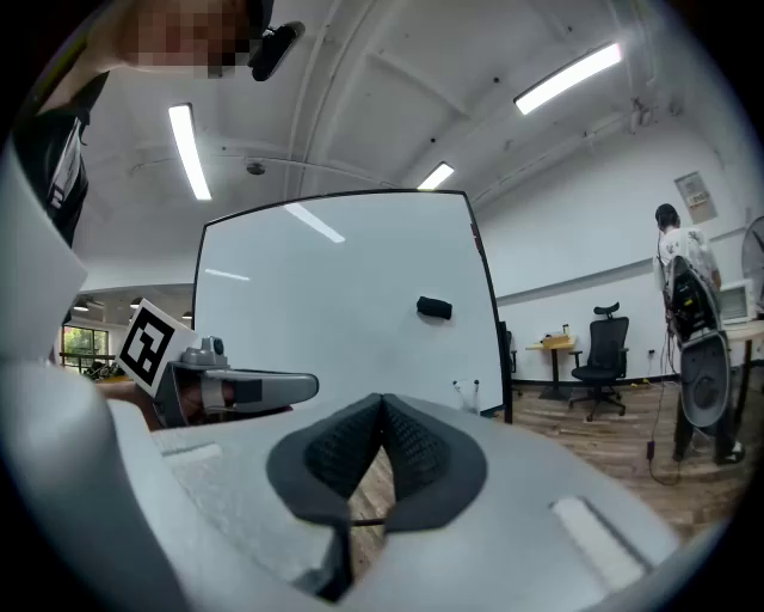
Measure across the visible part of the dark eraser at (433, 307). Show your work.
Actual span: about 12.0 cm
Opposite edges: (416, 304), (451, 311)
Span in pixels = sqrt((451 - 416)^2 + (311 - 304)^2) = 36 px
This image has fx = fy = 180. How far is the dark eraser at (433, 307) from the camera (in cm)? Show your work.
Distance from the camera = focal length * actual span / span in pixels = 180 * 12.0 / 36 = 60.0 cm
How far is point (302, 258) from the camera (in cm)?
60.3
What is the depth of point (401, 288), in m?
0.61
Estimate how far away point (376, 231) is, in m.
0.64
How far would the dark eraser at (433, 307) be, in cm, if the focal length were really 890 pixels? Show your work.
Distance from the camera = focal length * actual span / span in pixels = 890 * 12.0 / 36 = 296.7 cm
